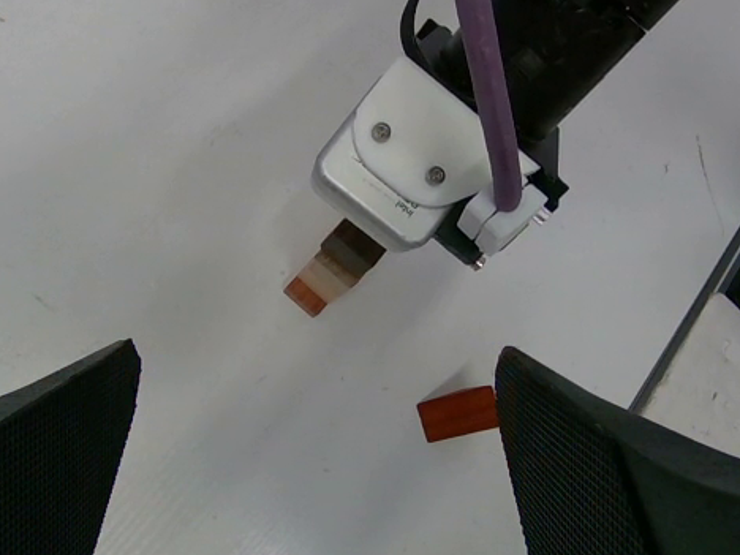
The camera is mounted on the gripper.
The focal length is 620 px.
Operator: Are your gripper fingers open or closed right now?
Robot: Open.
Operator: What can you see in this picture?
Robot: Between my two dark gripper fingers is a pale surface with a reddish-brown block and a few small blocks in different shades of brown close together, while a white and black device with a purple cable reaches in from the top.
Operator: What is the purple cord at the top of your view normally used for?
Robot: It looks like a cable, which is normally used to carry power or data to a device.
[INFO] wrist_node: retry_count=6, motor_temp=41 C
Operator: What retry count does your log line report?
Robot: The log line reports a retry count of 6.
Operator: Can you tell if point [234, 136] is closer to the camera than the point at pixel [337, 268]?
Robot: no
